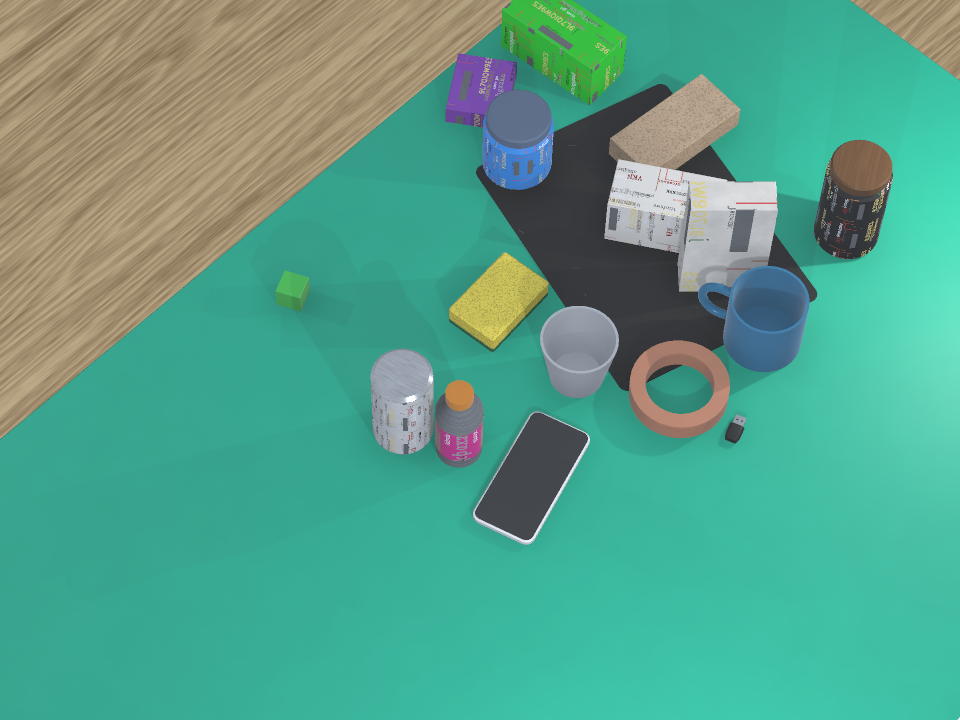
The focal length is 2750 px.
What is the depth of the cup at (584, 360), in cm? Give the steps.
Physical size ≈ 9.6 cm
Opposite edges: (570, 307), (593, 392)
Size in pixels = √((593 − 570)² + (392 − 307)²) = 88 px
Distance from the camera = focal length × physical size ÷ size in pixels = 2750 × 9.6 ÷ 88 = 300.0 cm
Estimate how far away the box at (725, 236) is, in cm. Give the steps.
Physical size ≈ 9.9 cm
Opposite edges: (681, 236), (772, 236)
Size in pixels = 772 − 681 = 91 px
Distance from the camera = focal length × physical size ÷ size in pixels = 2750 × 9.9 ÷ 91 = 299.2 cm
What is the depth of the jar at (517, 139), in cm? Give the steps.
Physical size ≈ 11.5 cm
Opposite edges: (516, 189), (519, 90)
Size in pixels = √((519 − 516)² + (189 − 90)²) = 99 px
Distance from the camera = focal length × physical size ÷ size in pixels = 2750 × 11.5 ÷ 99 = 319.4 cm
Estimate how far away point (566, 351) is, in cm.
304.4
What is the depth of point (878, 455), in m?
2.992
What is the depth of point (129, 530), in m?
2.936
